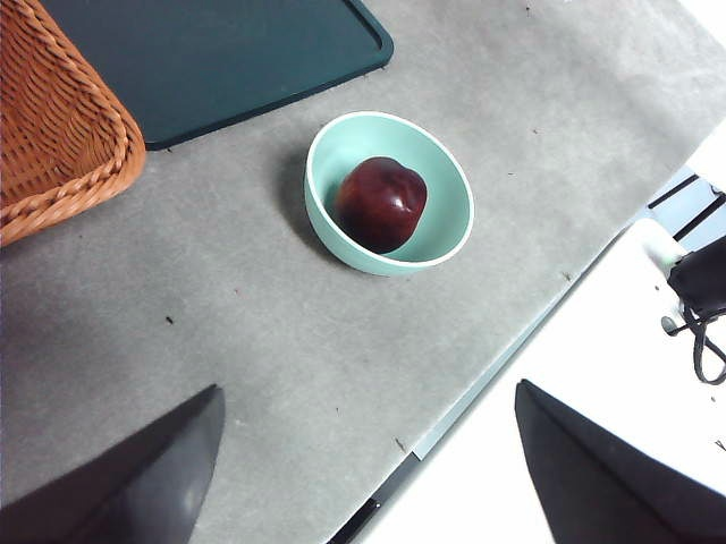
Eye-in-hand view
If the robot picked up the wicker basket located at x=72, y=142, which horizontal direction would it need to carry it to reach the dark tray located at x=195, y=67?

right

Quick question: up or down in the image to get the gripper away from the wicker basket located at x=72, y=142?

down

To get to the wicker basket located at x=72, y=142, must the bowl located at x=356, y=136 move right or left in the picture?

left

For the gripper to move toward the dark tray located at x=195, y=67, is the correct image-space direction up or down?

up

